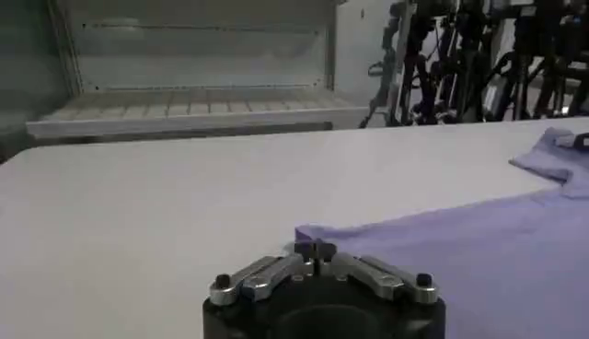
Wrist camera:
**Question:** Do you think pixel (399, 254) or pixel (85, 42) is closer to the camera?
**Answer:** Pixel (399, 254).

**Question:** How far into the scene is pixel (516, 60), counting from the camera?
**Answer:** 124.3 centimetres.

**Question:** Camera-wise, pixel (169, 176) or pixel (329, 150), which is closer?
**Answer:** Pixel (169, 176).

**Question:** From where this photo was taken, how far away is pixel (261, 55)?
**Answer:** 115.3 centimetres.

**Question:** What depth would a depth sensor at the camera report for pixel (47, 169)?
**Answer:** 35.6 centimetres.

